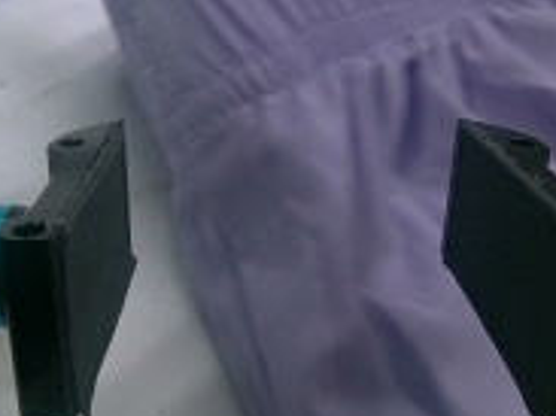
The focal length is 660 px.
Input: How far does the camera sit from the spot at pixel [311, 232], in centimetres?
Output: ~12.6 centimetres.
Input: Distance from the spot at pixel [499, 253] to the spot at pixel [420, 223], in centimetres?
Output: ~5.6 centimetres.
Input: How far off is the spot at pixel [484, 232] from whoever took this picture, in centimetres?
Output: ~9.6 centimetres.
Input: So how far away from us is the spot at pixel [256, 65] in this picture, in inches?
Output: ~4.7 inches.
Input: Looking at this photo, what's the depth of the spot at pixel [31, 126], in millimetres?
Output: ~129 millimetres.
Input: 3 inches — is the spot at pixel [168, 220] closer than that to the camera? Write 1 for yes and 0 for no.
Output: 0
